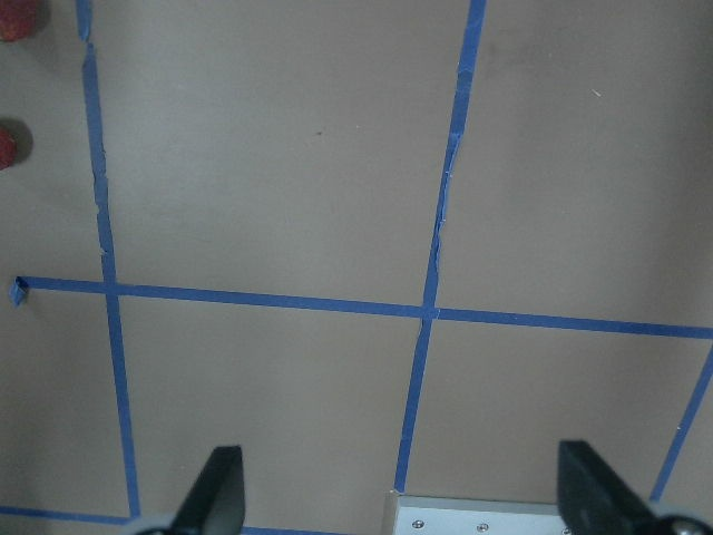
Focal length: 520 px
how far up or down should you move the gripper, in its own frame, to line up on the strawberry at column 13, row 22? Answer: The gripper's vertical error to the strawberry at column 13, row 22, expressed in its own frame, is 18.7 centimetres up.
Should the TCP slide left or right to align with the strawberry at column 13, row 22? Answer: Relative to the gripper, the strawberry at column 13, row 22 is on the left.
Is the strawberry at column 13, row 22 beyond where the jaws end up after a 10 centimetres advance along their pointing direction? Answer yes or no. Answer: yes
